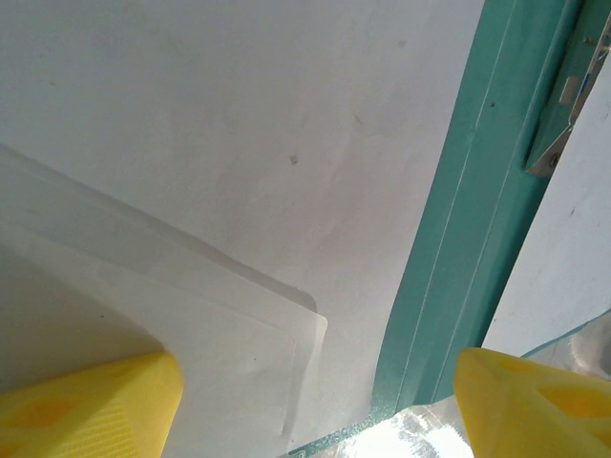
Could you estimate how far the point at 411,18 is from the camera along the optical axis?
0.269ft

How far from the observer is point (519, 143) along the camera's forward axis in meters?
0.12

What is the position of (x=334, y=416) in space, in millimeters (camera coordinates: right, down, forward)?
(10, 67, 133)

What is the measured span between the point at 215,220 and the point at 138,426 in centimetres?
4.7

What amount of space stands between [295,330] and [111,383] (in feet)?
0.15

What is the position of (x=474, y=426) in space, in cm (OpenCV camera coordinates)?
(3.8, 4.5, 8.5)

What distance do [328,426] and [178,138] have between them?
113 mm

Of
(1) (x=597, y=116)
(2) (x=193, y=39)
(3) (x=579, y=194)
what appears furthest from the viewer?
(3) (x=579, y=194)

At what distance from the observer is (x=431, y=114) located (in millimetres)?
97

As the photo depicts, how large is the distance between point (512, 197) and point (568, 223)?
0.06 meters

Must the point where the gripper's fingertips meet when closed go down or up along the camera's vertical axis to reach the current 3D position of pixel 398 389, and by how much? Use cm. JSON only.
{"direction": "down", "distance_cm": 3.0}

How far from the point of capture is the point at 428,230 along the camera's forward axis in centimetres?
11.6

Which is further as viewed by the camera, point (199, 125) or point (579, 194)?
point (579, 194)

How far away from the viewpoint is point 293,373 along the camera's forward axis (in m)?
0.11

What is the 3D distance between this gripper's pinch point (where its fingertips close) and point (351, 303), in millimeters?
25

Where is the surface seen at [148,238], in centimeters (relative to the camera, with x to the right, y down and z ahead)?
(-3.0, 0.2, 7.2)

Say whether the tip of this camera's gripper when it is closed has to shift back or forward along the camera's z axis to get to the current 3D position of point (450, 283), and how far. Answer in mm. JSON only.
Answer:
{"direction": "forward", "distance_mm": 43}

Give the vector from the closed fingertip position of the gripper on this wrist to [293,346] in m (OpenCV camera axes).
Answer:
(-0.005, -0.002, 0.012)

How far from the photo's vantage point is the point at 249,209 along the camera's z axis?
81mm

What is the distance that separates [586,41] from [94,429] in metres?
0.16

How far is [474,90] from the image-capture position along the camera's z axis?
101 millimetres

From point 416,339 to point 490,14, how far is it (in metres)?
0.11

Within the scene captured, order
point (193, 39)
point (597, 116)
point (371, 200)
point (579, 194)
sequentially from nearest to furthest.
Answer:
point (193, 39)
point (371, 200)
point (597, 116)
point (579, 194)

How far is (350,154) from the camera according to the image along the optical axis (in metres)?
0.09

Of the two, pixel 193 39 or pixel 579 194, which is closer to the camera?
pixel 193 39

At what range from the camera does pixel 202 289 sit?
82 mm
